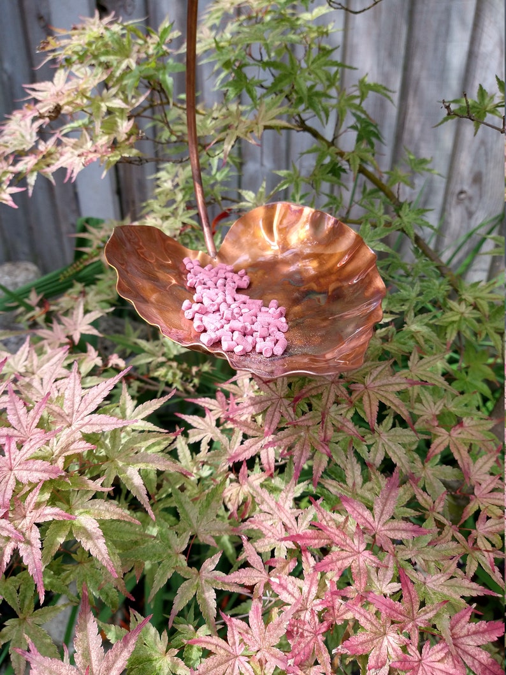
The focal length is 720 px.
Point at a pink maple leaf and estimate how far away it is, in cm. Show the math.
Pixel: (383, 516)
Edge pixels: (341, 494), (410, 538)
Apparent size = sqrt((410 - 341)^2 + (538 - 494)^2) = 82 px
True size ≈ 4.6 cm
Distance from the camera = focal length * true size / apparent size = 720 * 4.6 / 82 = 40.4 cm
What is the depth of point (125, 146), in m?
0.557
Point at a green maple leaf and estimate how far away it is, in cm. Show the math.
Pixel: (202, 589)
Edge pixels: (169, 627), (220, 551)
Apparent size = sqrt((220 - 169)^2 + (627 - 551)^2) = 92 px
True size ≈ 5.2 cm
Distance from the camera = focal length * true size / apparent size = 720 * 5.2 / 92 = 40.7 cm
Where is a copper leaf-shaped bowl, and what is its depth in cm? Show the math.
Pixel: (277, 273)
Edge pixels: (107, 261), (380, 303)
Apparent size = sqrt((380 - 107)^2 + (303 - 261)^2) = 276 px
True size ≈ 17.8 cm
Distance from the camera = focal length * true size / apparent size = 720 * 17.8 / 276 = 46.4 cm
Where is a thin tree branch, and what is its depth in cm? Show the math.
Pixel: (390, 199)
Edge pixels: (299, 116), (459, 289)
Apparent size = sqrt((459 - 299)^2 + (289 - 116)^2) = 236 px
True size ≈ 20.1 cm
Distance from the camera = focal length * true size / apparent size = 720 * 20.1 / 236 = 61.3 cm
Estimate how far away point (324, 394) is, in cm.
45.1
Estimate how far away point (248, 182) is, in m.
0.828
